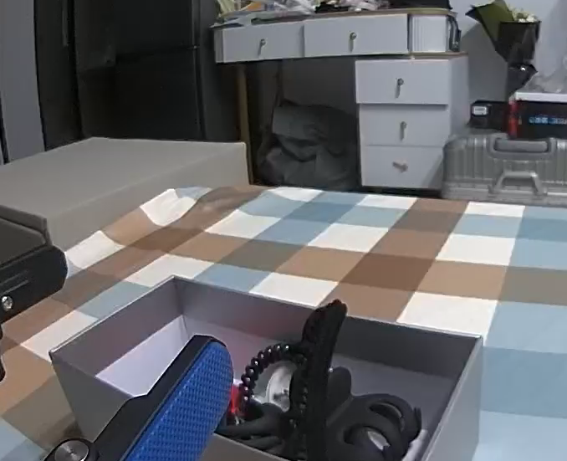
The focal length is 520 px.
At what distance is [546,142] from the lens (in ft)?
4.178

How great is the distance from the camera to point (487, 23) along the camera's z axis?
65.11 inches

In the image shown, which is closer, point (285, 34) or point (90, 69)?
point (285, 34)

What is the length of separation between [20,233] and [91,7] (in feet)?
7.147

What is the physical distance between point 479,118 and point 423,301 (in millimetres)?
1279

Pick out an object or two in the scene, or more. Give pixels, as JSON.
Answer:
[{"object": "dark bead string", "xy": [268, 361]}]

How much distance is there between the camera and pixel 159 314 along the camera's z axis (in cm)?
29.2

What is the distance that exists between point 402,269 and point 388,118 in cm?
140.4

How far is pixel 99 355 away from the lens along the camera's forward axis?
0.834ft

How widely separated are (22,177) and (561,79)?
156.7 cm

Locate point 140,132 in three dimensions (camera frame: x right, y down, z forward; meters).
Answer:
(-0.674, -0.424, 2.292)

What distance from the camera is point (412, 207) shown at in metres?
0.566

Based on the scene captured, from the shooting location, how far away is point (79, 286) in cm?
45.2

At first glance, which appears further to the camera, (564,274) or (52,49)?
(52,49)

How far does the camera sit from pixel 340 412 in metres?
0.221

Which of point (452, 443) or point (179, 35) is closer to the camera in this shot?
point (452, 443)

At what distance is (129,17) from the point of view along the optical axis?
6.978 ft

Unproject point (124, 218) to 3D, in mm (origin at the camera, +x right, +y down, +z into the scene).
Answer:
(-188, -11, 583)
